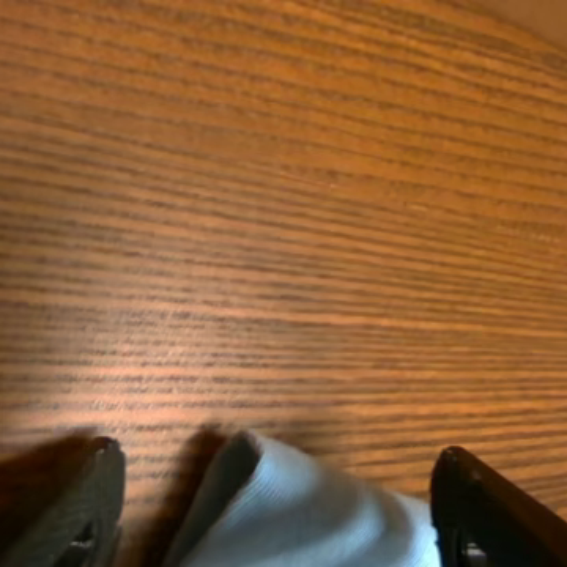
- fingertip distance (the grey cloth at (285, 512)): 0.02 meters.
